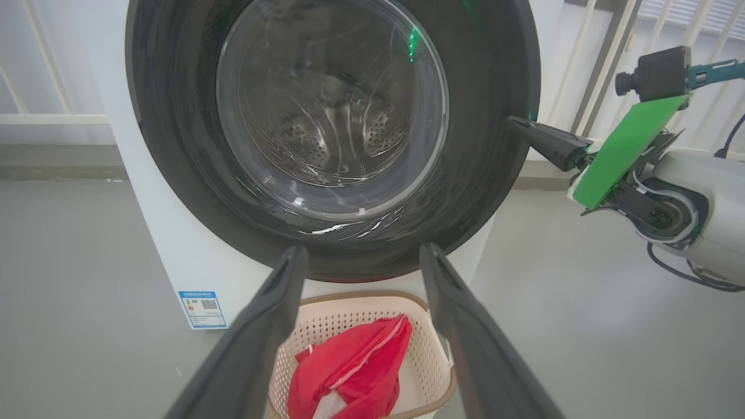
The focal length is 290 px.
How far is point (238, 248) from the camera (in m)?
0.465
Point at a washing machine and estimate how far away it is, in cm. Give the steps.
Location: (309, 112)
Opposite edges: (125, 164), (521, 164)
Span in the image = 521 − 125 = 396 px
Real span ≈ 55.9 cm
Distance = focal length × real span / span in the image = 290 × 55.9 / 396 = 40.9 cm
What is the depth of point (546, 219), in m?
1.216
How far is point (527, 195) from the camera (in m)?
1.404
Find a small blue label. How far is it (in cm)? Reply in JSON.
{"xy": [200, 303], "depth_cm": 56.9}
